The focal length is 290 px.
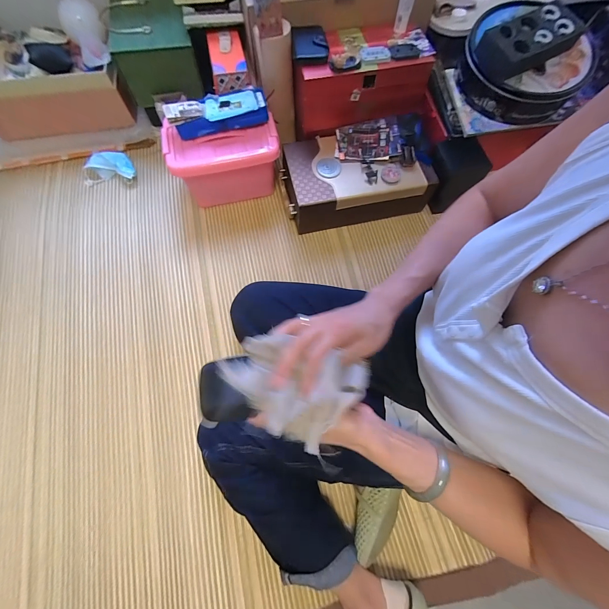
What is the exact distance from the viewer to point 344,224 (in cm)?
76.2

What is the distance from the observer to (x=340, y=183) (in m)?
0.672

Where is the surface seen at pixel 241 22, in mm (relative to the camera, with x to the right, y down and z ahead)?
(-149, -669, 677)

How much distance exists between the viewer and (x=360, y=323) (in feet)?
1.057

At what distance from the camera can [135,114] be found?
0.772m

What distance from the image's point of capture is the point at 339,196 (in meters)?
0.657

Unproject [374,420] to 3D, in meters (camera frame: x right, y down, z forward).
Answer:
(0.078, 0.129, 0.316)

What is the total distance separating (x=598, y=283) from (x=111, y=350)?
79.1 centimetres

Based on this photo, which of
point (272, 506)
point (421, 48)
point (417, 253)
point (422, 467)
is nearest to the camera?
point (422, 467)

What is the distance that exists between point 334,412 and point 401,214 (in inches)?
25.55

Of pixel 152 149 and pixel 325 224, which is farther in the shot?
pixel 152 149

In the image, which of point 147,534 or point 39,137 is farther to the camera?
point 39,137

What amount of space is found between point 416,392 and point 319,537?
0.307m

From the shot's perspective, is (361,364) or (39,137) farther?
(39,137)

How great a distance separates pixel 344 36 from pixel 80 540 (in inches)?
46.48

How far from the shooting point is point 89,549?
1.753 feet

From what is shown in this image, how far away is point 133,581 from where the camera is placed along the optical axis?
1.701 ft

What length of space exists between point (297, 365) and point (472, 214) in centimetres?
29.3

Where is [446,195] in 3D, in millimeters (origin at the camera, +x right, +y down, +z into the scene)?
(362, -279, 727)

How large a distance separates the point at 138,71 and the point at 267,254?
544mm

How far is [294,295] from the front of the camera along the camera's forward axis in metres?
0.577

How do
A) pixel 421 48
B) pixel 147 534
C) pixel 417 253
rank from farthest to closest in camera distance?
pixel 421 48
pixel 147 534
pixel 417 253

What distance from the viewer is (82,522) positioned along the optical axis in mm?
550
